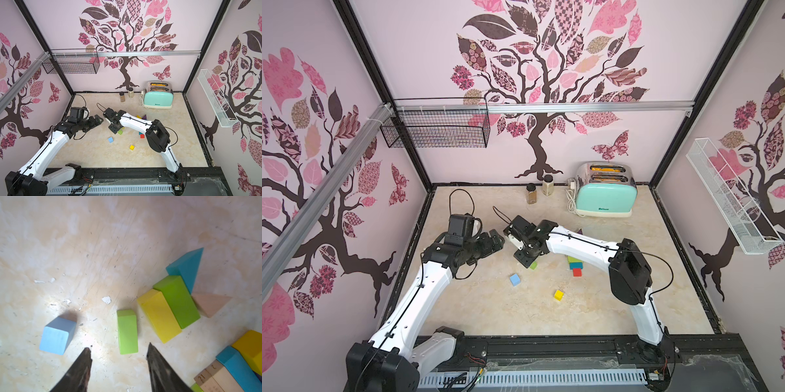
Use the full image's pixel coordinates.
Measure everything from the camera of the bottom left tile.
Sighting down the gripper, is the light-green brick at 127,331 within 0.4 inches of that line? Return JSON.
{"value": false}
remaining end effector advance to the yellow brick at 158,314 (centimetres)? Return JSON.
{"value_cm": 5.1}
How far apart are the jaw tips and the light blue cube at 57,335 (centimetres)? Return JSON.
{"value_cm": 8.5}
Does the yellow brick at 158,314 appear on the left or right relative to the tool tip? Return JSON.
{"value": "right"}
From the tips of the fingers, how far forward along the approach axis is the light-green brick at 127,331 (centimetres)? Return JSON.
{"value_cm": 4.5}
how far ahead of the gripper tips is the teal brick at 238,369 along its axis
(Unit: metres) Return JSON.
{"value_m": 0.043}
